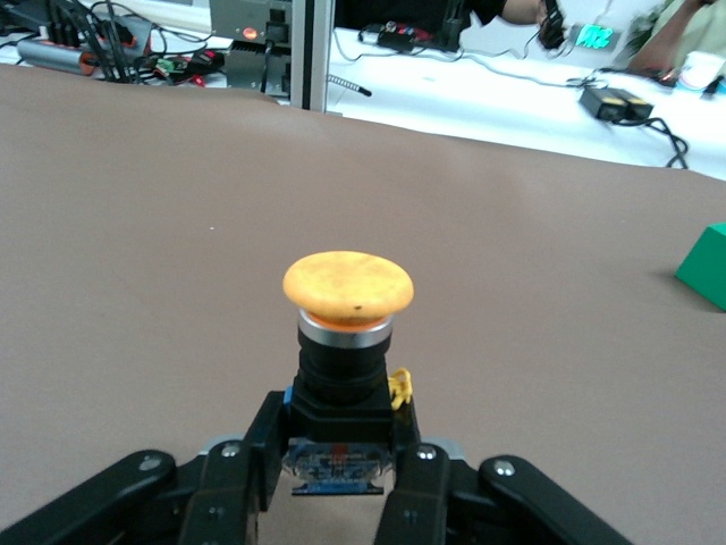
How far does the camera sit from the spot at (593, 429), in cm?
23.7
is the spot at (423, 360) closer than 43 centimeters to the camera
(yes/no)
Yes
distance the spot at (456, 240) and the spot at (423, 360)
(Unit: cm)
15.0
If you measured from the camera, would the spot at (456, 240) or the spot at (575, 208) be closer?
spot at (456, 240)
From this vantage point, how far off is the spot at (680, 382), in cm?
27.6
Find the distance between the spot at (462, 388) and the camera. (Unit: cm)
24.9
